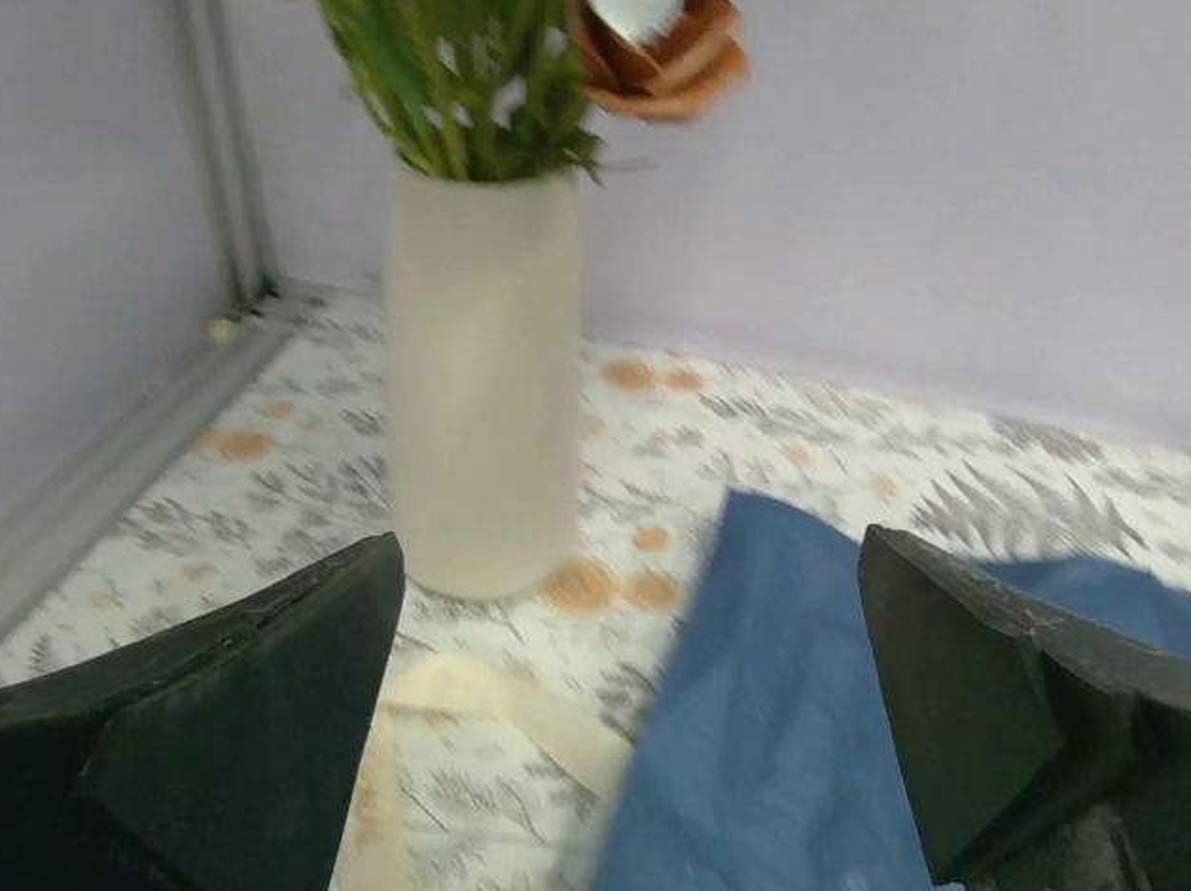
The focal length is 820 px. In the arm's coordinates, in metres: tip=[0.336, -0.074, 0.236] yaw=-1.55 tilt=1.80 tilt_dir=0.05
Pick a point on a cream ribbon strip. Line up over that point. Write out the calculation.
Cream ribbon strip: pixel (451, 683)
Where the gripper would land: below the picture
Gap right in the picture: about -0.058 m
Gap up in the picture: about 0.118 m
Picture right, in the arm's axes = (cos(yaw), sin(yaw)) = (cos(-1.55), sin(-1.55)) = (0.021, -1.000)
Picture up, in the arm's axes = (-sin(yaw), cos(yaw)) = (1.000, 0.021)
Move = gap right * picture right + gap up * picture up = -0.058 * (0.021, -1.000) + 0.118 * (1.000, 0.021) = (0.117, 0.060) m
Goal = tip + move = (0.336, -0.074) + (0.117, 0.060) = (0.453, -0.014) m
Length of the move = sqrt(0.117^2 + 0.060^2) = 0.131 m
Lined up before the move (within 0.02 m)? 0.131 >= 0.02, so no
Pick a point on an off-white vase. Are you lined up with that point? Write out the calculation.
Off-white vase: pixel (485, 239)
Where the gripper would land: below the picture
Gap right in the picture: about -0.053 m
Gap up in the picture: about 0.174 m
Picture right, in the arm's axes = (cos(yaw), sin(yaw)) = (cos(-1.55), sin(-1.55)) = (0.021, -1.000)
Picture up, in the arm's axes = (-sin(yaw), cos(yaw)) = (1.000, 0.021)
Move = gap right * picture right + gap up * picture up = -0.053 * (0.021, -1.000) + 0.174 * (1.000, 0.021) = (0.173, 0.057) m
Goal = tip + move = (0.336, -0.074) + (0.173, 0.057) = (0.509, -0.017) m
Length of the move = sqrt(0.173^2 + 0.057^2) = 0.182 m
Lined up (within 0.02 m)? 0.182 >= 0.02, so no
